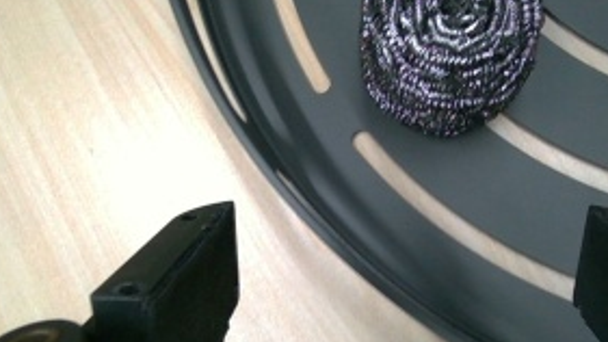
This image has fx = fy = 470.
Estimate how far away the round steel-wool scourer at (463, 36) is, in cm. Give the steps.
Actual size ≈ 5.5 cm
Endpoints: (360, 36), (539, 36)
Size in the image = 539 - 360 = 179 px
Distance = focal length · actual size / size in the image = 470 · 5.5 / 179 = 14.4 cm
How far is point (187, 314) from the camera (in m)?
0.074
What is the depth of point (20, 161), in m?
0.196
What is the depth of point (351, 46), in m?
0.184
